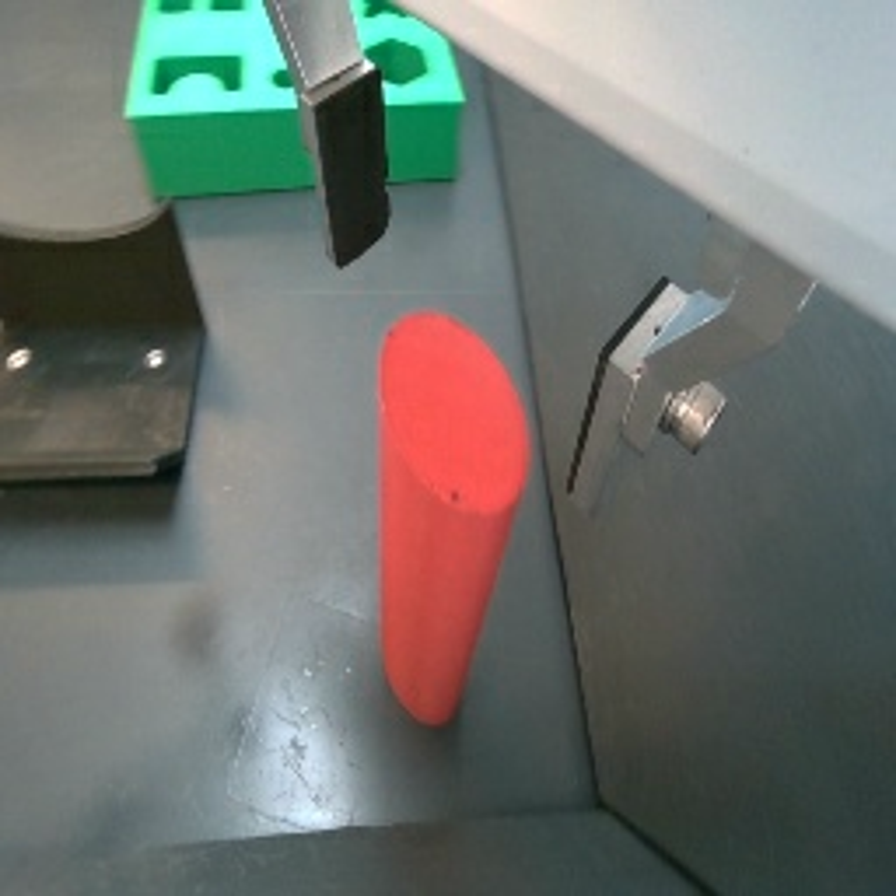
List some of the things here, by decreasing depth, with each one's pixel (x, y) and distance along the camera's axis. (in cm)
green block with holes: [211, 96], 37.3 cm
black metal bracket: [99, 337], 32.9 cm
red oval cylinder: [453, 418], 14.4 cm

